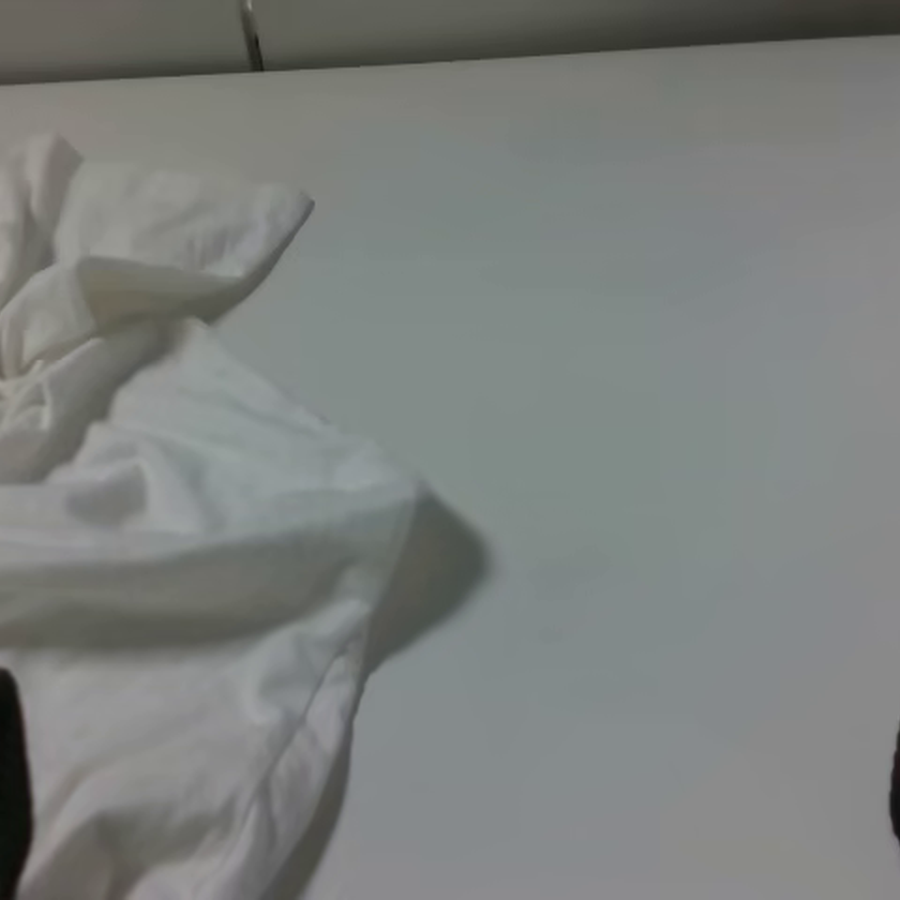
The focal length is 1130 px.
<question>What is the separation between the fingertips and the cloth at column 72, row 501? Answer in cm.</question>
<answer>~36 centimeters</answer>
